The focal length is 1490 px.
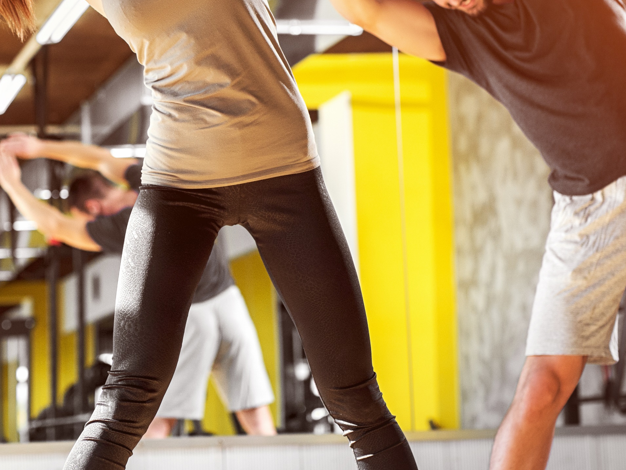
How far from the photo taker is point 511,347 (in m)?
6.46

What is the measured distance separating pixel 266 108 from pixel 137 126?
269 cm

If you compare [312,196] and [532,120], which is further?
[532,120]

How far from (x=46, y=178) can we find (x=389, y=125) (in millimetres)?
1260

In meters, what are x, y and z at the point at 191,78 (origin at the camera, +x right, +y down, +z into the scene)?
(-0.20, -0.26, 2.44)

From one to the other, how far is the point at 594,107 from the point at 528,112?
0.49 feet

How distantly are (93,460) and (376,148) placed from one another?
123 inches

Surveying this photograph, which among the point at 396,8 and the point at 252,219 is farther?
the point at 396,8

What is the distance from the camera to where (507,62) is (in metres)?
3.38

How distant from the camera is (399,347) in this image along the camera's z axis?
17.0ft

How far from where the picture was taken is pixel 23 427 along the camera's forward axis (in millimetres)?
4732

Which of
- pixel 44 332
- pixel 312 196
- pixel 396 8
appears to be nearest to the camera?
pixel 312 196

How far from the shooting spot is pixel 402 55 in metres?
5.42

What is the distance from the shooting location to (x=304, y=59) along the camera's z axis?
499 cm

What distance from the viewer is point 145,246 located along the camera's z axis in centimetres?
244

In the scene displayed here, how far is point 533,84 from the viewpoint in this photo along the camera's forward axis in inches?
132

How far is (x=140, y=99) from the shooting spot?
5.07 m

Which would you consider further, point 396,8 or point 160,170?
point 396,8

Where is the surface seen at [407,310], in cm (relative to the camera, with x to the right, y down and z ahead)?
(33, 26, 532)

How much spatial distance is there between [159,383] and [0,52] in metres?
2.69

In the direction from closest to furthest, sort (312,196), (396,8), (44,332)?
(312,196)
(396,8)
(44,332)

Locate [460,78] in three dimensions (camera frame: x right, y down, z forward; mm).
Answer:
(555, -595, 5746)

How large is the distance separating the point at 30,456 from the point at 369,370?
2.39 m
